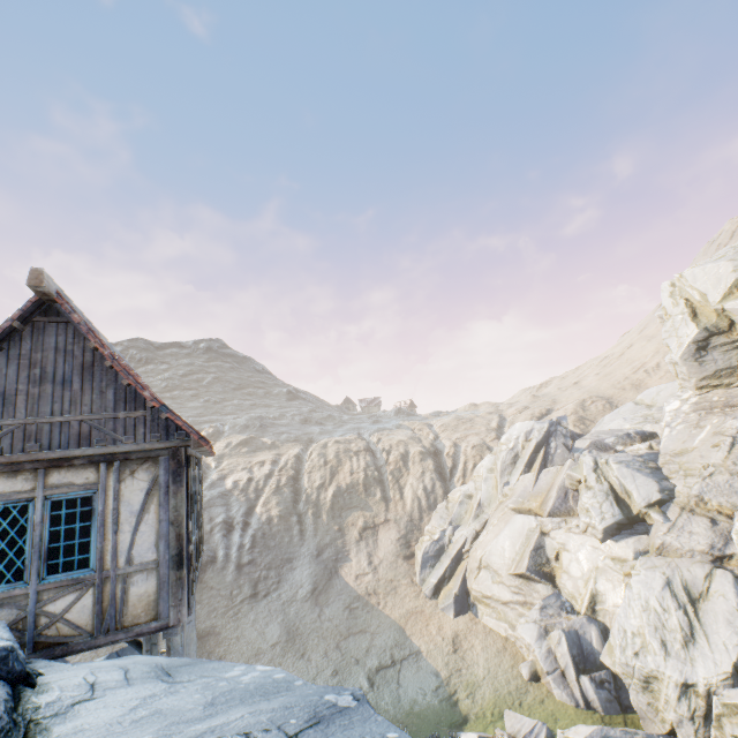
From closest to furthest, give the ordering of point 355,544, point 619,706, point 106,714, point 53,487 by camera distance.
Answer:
point 106,714 < point 53,487 < point 619,706 < point 355,544

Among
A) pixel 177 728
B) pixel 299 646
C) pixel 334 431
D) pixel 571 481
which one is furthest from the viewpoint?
pixel 334 431

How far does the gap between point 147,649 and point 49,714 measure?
373 centimetres

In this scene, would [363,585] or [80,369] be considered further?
[363,585]

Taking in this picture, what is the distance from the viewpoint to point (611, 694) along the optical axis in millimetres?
15414

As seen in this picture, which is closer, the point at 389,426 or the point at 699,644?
the point at 699,644

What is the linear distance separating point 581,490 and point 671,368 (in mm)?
11207

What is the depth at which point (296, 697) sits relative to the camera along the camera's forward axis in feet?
12.3

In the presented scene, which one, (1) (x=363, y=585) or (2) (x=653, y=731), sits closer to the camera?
(2) (x=653, y=731)

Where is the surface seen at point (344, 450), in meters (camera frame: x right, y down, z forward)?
(-3.18, 10.44, 47.38)

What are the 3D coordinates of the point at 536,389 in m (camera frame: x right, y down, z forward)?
(33.87, 4.07, 74.50)

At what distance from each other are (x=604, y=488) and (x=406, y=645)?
1467cm

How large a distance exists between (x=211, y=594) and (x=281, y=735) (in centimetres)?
2786

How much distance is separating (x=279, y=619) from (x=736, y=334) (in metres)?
33.2

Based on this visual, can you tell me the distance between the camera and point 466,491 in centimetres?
3416

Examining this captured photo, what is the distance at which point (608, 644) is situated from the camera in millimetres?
16812

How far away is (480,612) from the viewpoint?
2231cm

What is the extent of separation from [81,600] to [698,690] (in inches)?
763

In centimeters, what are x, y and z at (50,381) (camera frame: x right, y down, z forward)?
(-553, 21, 639)

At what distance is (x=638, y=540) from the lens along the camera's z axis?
19422 mm

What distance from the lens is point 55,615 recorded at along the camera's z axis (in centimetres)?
583

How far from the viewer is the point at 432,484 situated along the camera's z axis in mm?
37312

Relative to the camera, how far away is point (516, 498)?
27.2 m
